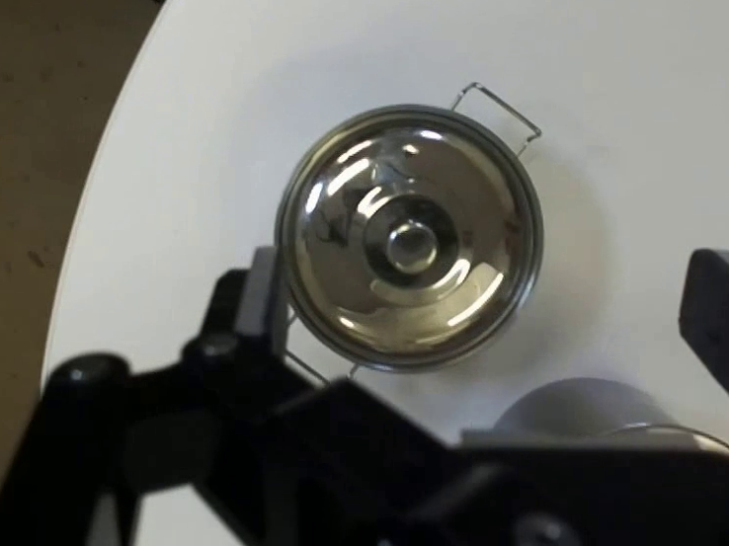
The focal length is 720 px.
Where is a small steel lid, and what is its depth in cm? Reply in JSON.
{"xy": [409, 226], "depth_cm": 26.5}
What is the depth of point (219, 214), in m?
0.31
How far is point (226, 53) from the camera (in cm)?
31.0
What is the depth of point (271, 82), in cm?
31.0
